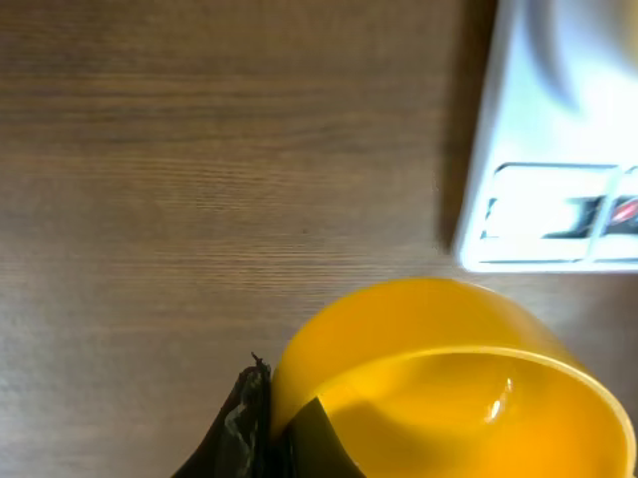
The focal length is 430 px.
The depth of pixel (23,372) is 0.226 meters.
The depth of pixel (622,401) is 0.323 meters.
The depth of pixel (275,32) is 0.204 meters.
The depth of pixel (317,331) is 0.090 meters.
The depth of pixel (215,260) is 0.230 meters.
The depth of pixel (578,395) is 0.099 meters.
